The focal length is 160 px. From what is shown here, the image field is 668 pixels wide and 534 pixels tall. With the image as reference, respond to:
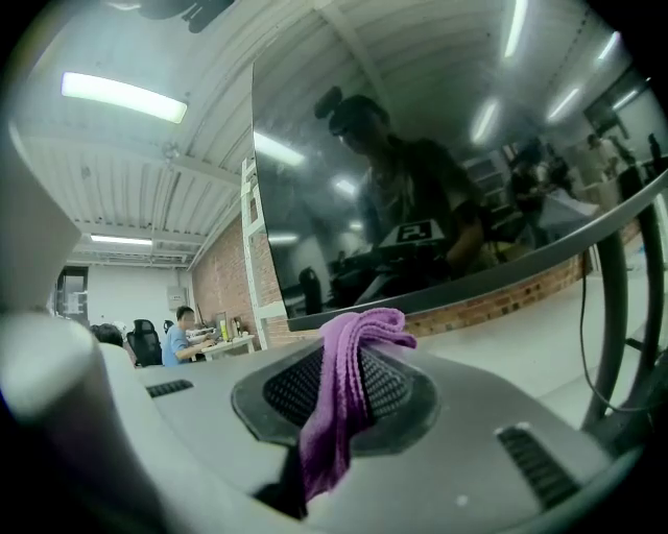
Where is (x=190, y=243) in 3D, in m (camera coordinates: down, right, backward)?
(-0.483, -3.305, -2.801)

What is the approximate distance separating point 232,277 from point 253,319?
816mm

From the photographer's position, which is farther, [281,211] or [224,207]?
[224,207]

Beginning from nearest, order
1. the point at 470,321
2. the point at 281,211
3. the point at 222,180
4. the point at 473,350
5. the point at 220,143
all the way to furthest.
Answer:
the point at 281,211 → the point at 473,350 → the point at 470,321 → the point at 220,143 → the point at 222,180

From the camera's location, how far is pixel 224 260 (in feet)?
7.890

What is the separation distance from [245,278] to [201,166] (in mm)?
1590

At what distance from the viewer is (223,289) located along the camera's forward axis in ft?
7.926

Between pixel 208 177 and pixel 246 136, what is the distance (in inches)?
28.18

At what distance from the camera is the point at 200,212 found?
229.7 centimetres

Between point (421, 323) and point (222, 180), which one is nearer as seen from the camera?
point (421, 323)

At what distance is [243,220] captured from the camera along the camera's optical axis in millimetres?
793

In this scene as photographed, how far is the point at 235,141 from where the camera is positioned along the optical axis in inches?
54.74

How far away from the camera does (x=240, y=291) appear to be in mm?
2093

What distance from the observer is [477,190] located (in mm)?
95

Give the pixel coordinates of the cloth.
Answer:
(339, 416)

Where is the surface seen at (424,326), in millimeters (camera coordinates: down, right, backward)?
(413, 578, -935)

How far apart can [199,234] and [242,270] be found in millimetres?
2172

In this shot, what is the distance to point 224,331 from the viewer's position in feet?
4.856
